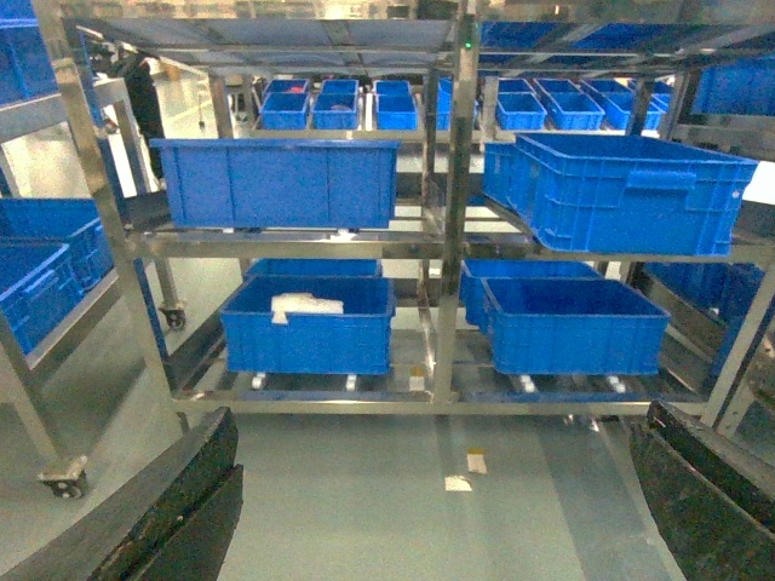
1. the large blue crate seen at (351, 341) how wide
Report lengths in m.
I'd say 0.406 m.
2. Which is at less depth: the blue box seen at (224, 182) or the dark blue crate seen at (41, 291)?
The blue box is nearer.
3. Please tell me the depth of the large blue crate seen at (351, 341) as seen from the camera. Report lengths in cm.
Depth: 121.9 cm.
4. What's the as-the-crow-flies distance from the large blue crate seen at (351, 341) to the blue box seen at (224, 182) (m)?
Somewhere around 0.479 m.
